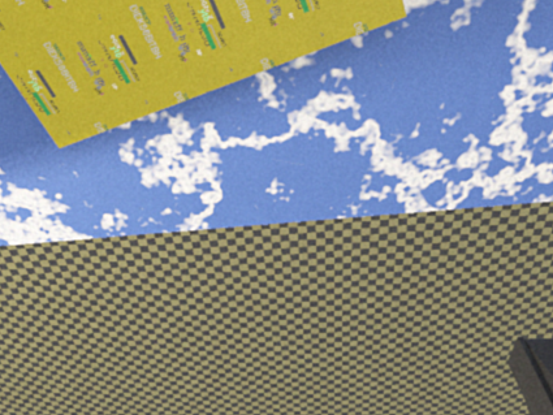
Depth reading at pixel x=466, y=388? Give it in millimetres. Format: JSON
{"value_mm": 1812}
Is it pixel x=78, y=202 or pixel x=504, y=289 that's farther from the camera? Format: JSON
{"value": "pixel x=504, y=289"}
Quick one: depth of pixel x=182, y=73? Give it in millimetres. Format: JSON
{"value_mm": 330}
how about pixel x=52, y=133, is it farther than 700 millimetres from the camera
Format: JSON
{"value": false}
Report the depth value at pixel x=483, y=72. Give it in millimetres. Format: JSON
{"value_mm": 352}
I'm checking: pixel x=485, y=191 further than 200 millimetres from the camera? Format: JSON
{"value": true}
How far do you reckon pixel x=504, y=289 is from pixel x=78, y=202? Give it in millimetres. Format: JSON
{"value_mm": 1390}
